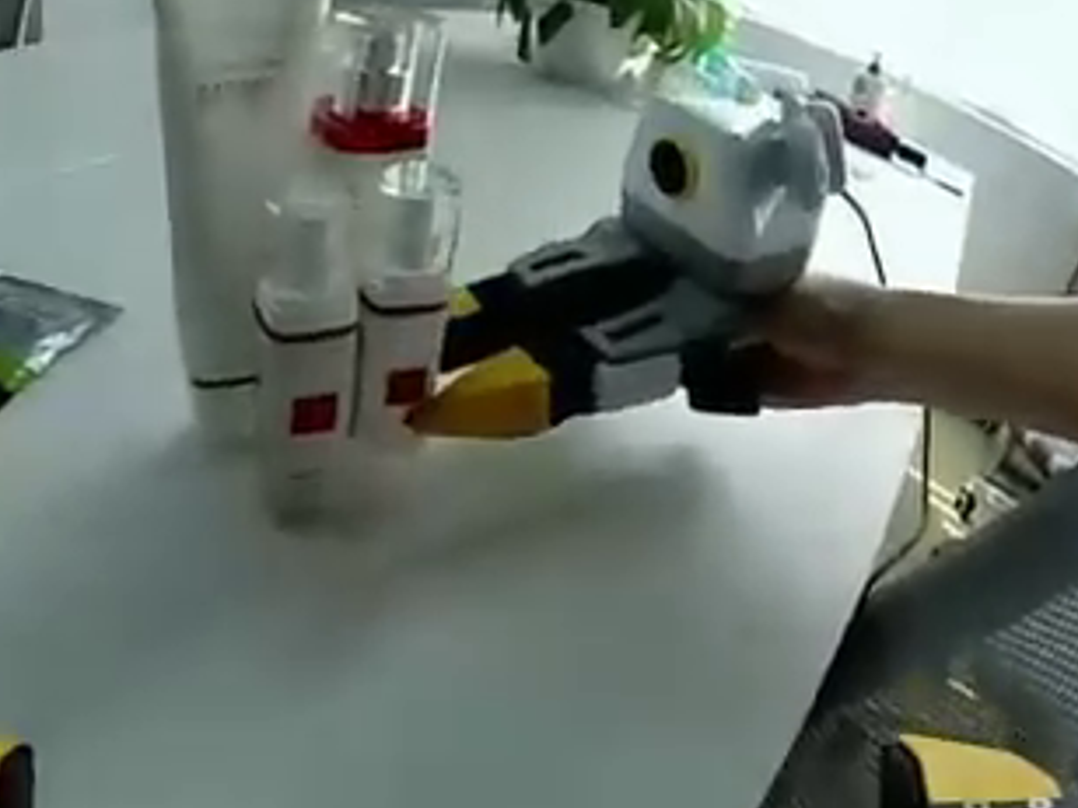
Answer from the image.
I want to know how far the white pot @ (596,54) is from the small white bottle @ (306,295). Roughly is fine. 90 centimeters
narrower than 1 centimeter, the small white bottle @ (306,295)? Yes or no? No
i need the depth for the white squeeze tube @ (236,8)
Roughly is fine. 19 centimeters
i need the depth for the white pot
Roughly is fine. 94 centimeters
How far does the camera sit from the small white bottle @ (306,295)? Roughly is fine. 21 centimeters
